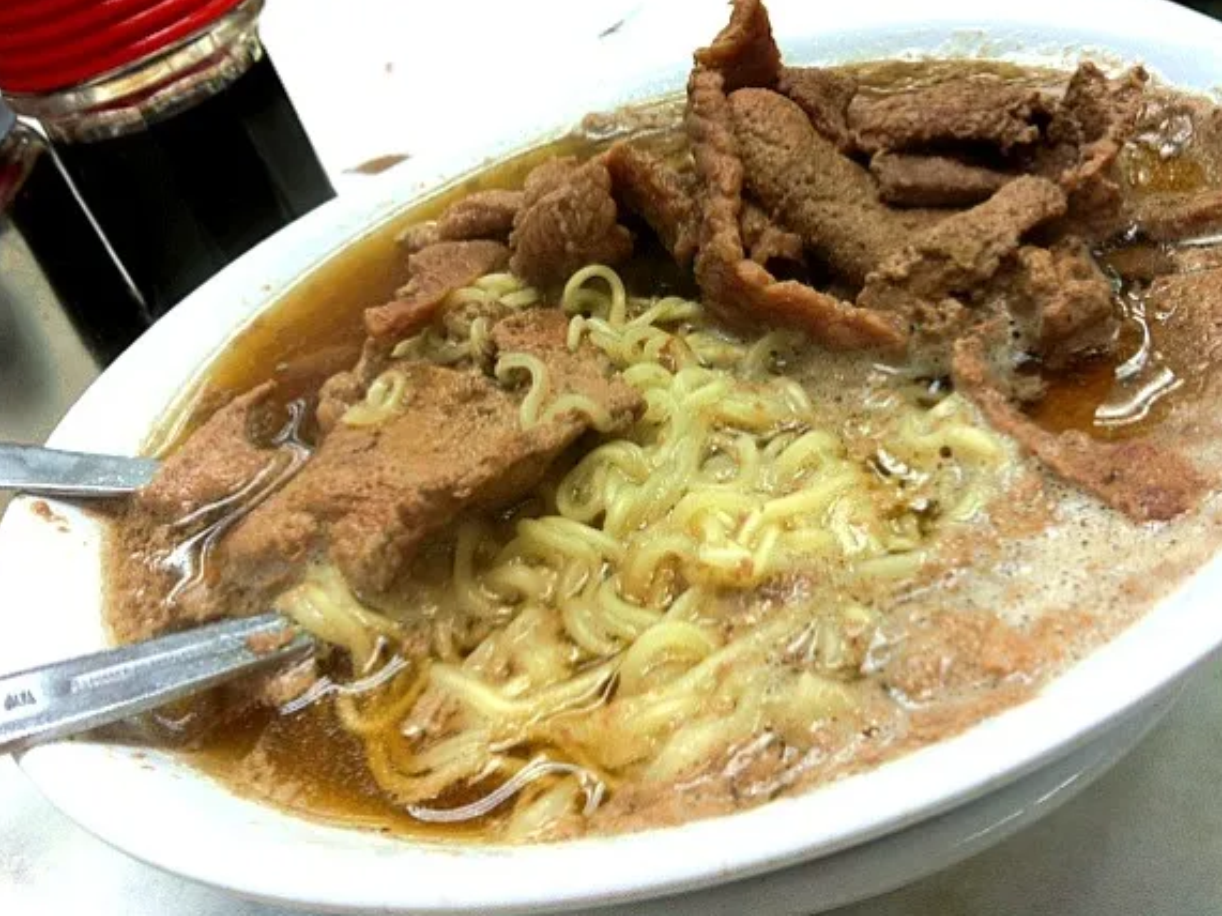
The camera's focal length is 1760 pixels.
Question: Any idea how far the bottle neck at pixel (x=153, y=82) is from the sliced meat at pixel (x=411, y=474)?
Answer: 10.9 centimeters

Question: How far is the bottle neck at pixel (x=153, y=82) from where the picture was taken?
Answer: 31.8 centimeters

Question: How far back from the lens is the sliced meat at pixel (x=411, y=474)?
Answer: 25.4 centimeters

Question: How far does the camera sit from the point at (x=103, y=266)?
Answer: 33.4 centimeters

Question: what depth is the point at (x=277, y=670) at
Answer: 24.8 centimeters

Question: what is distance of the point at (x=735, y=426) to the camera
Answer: 26.8 centimeters

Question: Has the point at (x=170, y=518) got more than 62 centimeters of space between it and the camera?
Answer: No

